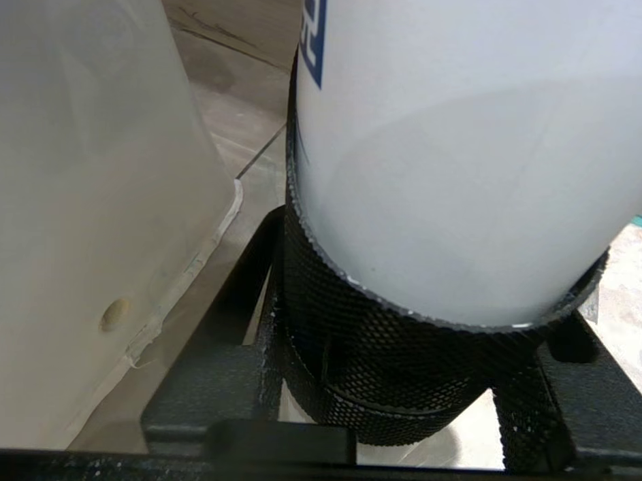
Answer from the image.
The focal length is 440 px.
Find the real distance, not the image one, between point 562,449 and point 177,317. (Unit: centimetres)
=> Around 23.6 centimeters
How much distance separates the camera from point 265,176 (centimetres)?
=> Around 34.6 centimeters
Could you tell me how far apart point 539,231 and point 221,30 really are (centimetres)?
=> Around 43.0 centimeters
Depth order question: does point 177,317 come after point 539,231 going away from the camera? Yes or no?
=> Yes
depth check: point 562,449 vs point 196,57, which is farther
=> Point 196,57
